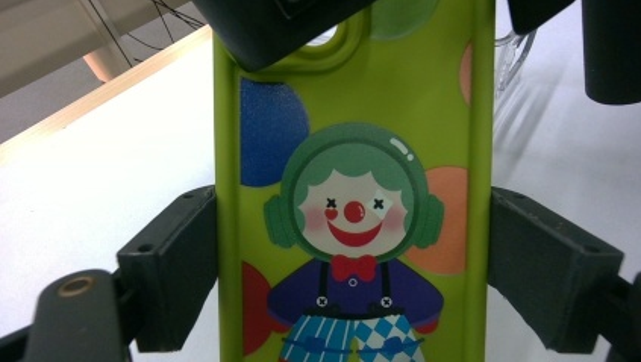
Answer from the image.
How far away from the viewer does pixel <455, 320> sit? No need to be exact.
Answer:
About 8 centimeters from the camera.
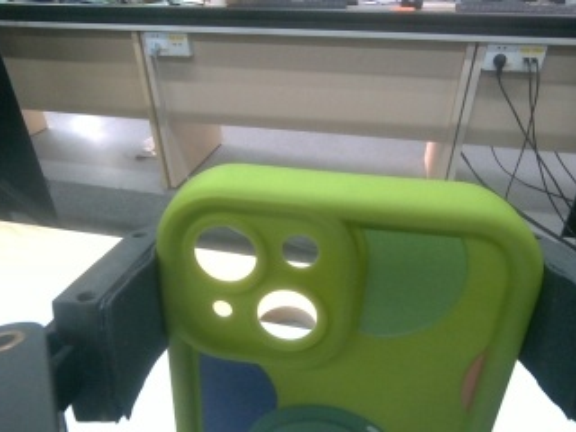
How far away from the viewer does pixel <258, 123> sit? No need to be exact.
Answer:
About 155 centimeters from the camera.
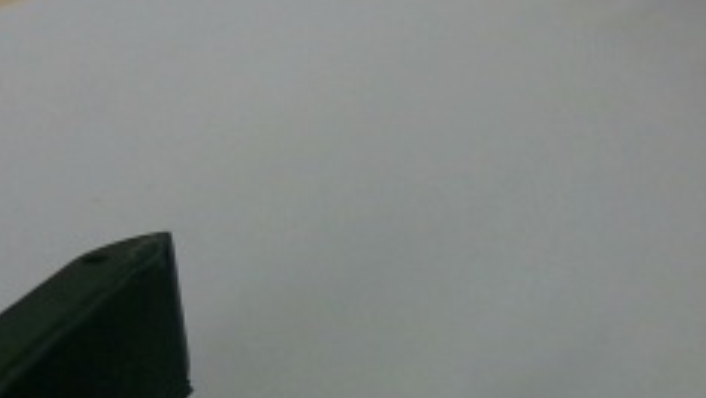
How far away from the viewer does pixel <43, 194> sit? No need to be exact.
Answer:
About 25 centimeters from the camera.
